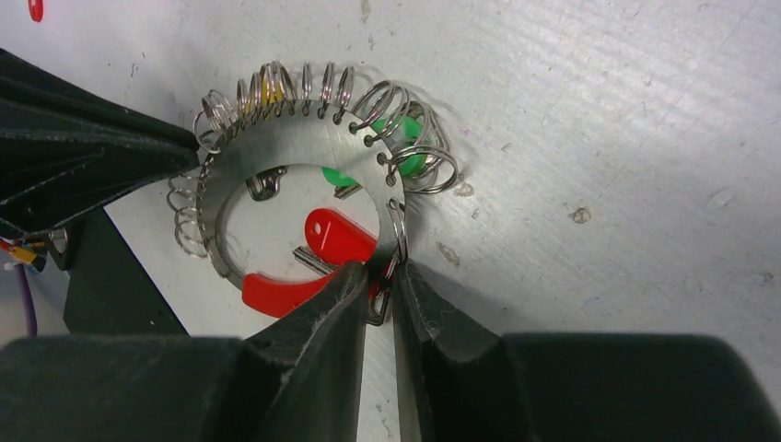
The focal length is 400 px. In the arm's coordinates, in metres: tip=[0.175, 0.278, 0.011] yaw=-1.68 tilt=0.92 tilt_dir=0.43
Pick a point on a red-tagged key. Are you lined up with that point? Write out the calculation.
Red-tagged key: at (340, 241)
Going straight down, the gripper lands at: (382, 268)
Gap right in the picture ≈ -0.021 m
Gap up in the picture ≈ 0.008 m
Picture right, in the arm's axes = (cos(yaw), sin(yaw)) = (cos(-1.68), sin(-1.68)) = (-0.109, -0.994)
Picture up, in the arm's axes = (-sin(yaw), cos(yaw)) = (0.994, -0.109)
Move = gap right × picture right + gap up × picture up = -0.021 × (-0.109, -0.994) + 0.008 × (0.994, -0.109) = (0.010, 0.020) m
New position = tip + move = (0.175, 0.278) + (0.010, 0.020) = (0.185, 0.298) m
Length of the move = √(0.010² + 0.020²) = 0.022 m
Lined up (within 0.02 m)? 0.022 ≥ 0.02, so no
